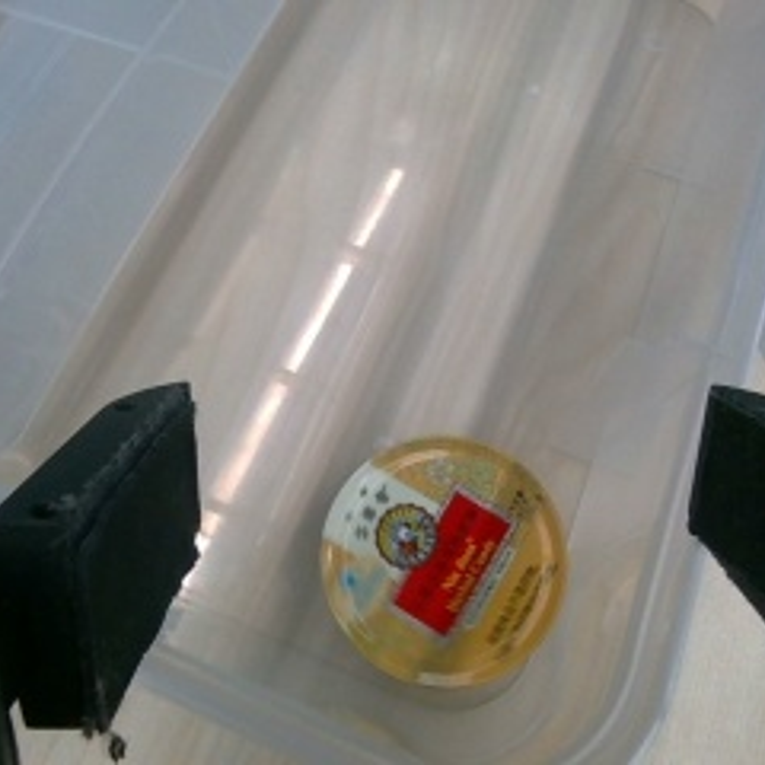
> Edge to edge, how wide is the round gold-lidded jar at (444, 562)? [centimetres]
Approx. 7 centimetres
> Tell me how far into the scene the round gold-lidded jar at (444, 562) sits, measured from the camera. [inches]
Approx. 8 inches
